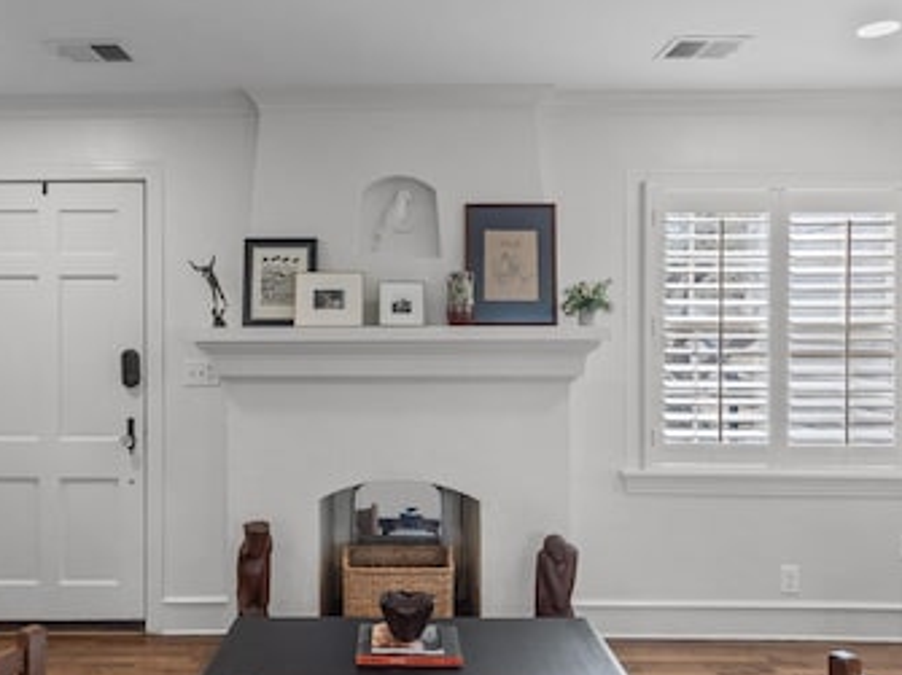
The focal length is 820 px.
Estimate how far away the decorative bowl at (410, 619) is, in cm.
235.5
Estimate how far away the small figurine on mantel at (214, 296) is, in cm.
373.0
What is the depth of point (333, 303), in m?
3.58
